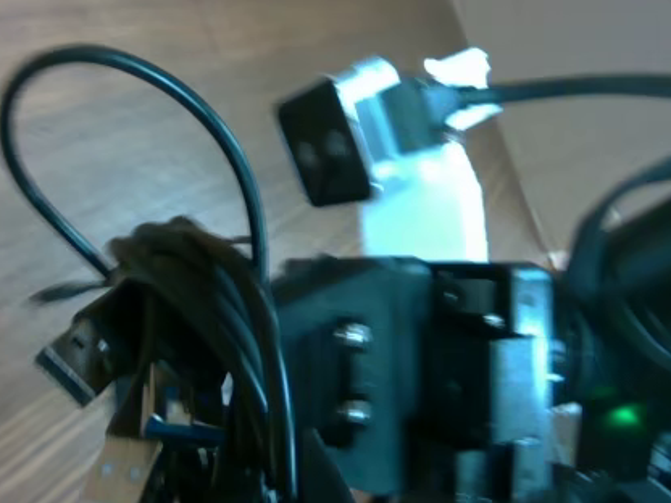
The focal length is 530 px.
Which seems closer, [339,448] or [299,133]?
[339,448]

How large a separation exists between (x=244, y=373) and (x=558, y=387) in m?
0.14

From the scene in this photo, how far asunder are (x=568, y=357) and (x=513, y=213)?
60.5 centimetres

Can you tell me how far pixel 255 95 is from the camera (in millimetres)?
399

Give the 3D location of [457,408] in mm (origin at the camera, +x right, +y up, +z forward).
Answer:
(32, -42, 141)

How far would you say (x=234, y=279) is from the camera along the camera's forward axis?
3.66 inches

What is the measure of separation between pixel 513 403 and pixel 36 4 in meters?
0.31

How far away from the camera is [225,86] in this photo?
0.38 meters

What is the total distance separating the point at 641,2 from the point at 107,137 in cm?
64.1

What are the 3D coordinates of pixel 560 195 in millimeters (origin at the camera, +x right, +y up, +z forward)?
(324, 80, 793)

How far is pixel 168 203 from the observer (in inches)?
12.54

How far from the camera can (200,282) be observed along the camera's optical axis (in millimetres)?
92

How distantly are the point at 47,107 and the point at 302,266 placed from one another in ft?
0.65

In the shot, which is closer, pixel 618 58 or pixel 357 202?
pixel 357 202

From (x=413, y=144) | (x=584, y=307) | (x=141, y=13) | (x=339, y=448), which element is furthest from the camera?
(x=141, y=13)

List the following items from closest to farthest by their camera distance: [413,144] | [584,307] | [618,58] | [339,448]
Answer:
[339,448], [413,144], [584,307], [618,58]

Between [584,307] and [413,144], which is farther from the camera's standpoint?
[584,307]

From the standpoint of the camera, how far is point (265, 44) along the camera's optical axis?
0.42 meters

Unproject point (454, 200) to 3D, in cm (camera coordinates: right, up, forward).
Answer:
(3.6, 1.6, 16.6)

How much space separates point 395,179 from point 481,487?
0.09m

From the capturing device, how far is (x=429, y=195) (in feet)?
0.55

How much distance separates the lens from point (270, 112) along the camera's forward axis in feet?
1.34

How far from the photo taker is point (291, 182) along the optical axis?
1.348 ft
